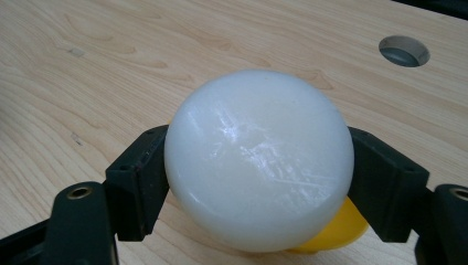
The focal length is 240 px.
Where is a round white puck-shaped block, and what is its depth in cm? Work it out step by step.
Location: (258, 152)
Opposite edges: (194, 92), (324, 223)
Size in pixels = sqrt((324 - 194)**2 + (223 - 92)**2) = 185 px
Physical size ~ 5.9 cm
Distance = focal length * physical size / size in pixels = 240 * 5.9 / 185 = 7.7 cm
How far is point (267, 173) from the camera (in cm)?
7.0
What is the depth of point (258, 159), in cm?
7.2
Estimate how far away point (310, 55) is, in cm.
26.1
